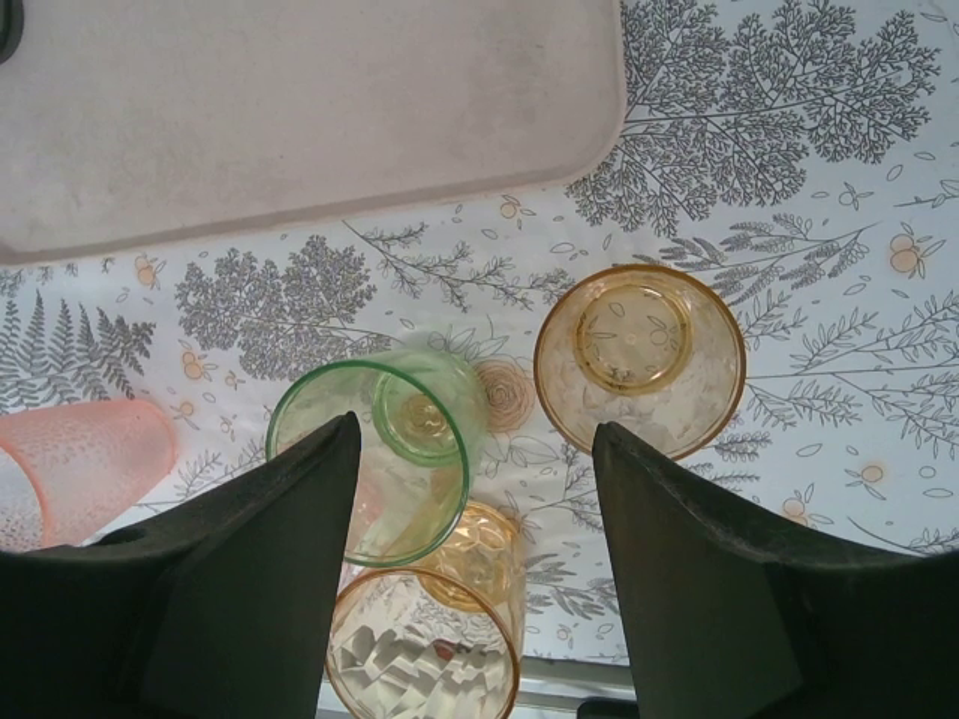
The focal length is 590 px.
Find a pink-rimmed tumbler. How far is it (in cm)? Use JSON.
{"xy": [78, 463], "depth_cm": 27.6}
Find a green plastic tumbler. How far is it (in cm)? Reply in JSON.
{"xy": [424, 457], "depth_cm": 31.3}
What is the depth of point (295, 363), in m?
0.32
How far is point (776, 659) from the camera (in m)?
0.06
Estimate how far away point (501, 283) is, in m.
0.29
